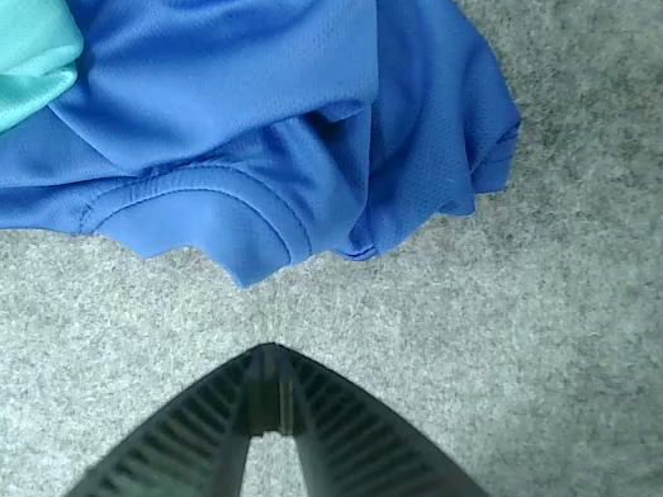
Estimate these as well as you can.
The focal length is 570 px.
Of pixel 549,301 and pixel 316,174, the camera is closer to pixel 316,174.
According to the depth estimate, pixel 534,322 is 20.2 cm from the camera.
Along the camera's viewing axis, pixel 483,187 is 18.7 cm out.
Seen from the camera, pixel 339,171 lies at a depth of 15.9 cm.
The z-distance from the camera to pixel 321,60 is 14.6 cm.
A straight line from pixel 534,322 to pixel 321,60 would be 11.8 cm long.
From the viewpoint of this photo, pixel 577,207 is 19.4 cm away.
